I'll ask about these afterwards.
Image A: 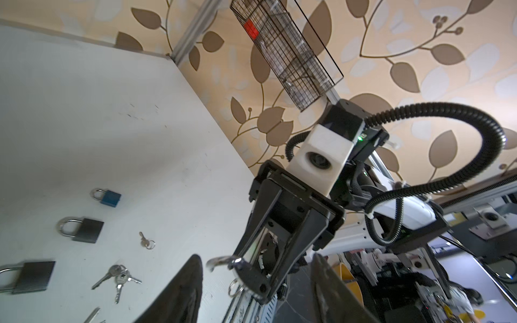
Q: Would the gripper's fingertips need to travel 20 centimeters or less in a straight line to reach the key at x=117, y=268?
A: no
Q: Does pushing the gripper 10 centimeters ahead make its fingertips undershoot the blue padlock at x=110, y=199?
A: yes
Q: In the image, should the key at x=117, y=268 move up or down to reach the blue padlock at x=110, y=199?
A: up
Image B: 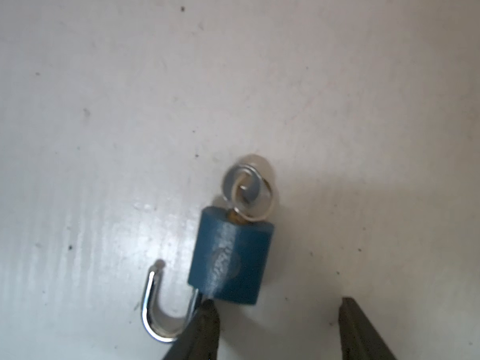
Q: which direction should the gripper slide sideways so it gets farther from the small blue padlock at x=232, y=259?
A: right
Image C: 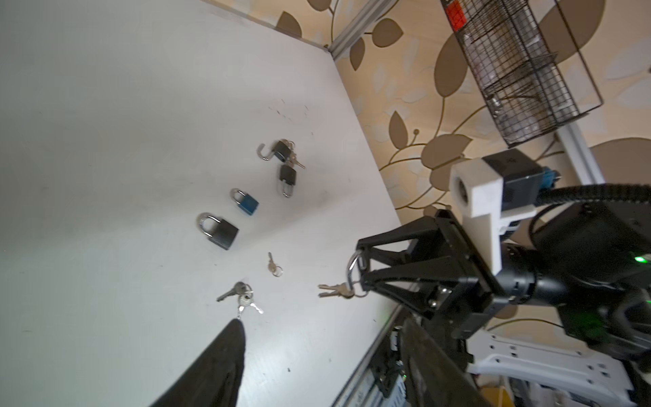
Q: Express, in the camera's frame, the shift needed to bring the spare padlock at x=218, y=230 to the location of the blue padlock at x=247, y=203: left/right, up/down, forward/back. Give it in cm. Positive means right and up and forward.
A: [2.4, 3.4, 4.4]
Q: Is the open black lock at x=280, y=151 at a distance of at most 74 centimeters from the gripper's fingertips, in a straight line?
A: yes
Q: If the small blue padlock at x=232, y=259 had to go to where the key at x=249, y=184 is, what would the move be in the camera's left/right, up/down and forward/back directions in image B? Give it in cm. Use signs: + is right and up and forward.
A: [0.5, 2.2, 0.8]
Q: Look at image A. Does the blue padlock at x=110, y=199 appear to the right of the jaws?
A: no
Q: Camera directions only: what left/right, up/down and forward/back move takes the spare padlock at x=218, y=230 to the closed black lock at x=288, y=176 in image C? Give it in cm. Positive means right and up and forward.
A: [7.7, 8.2, 11.8]
